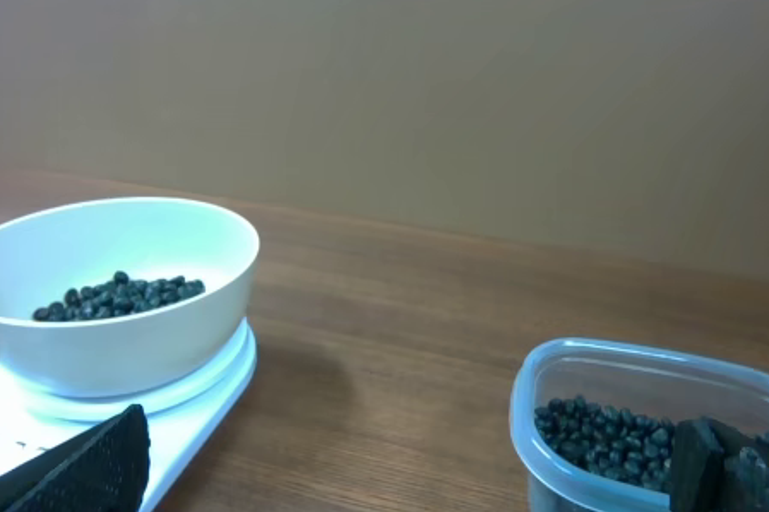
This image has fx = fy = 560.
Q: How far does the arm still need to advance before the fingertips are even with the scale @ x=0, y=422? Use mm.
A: 163
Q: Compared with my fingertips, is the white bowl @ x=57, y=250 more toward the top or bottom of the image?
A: top
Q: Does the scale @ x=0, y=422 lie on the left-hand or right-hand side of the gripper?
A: left
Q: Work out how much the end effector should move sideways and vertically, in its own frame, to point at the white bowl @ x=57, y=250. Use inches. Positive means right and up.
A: [-9.7, -3.6]
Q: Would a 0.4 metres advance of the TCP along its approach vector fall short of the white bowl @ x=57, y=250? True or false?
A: false
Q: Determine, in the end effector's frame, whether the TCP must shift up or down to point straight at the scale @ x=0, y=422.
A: down
